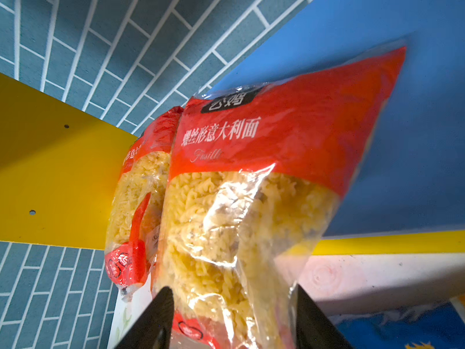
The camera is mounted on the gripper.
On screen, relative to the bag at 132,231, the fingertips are lower.
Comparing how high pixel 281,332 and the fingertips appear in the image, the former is lower.
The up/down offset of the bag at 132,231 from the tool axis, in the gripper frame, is 0.04 m down.
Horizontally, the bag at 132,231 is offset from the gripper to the left.
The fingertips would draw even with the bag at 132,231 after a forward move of 0.09 m.
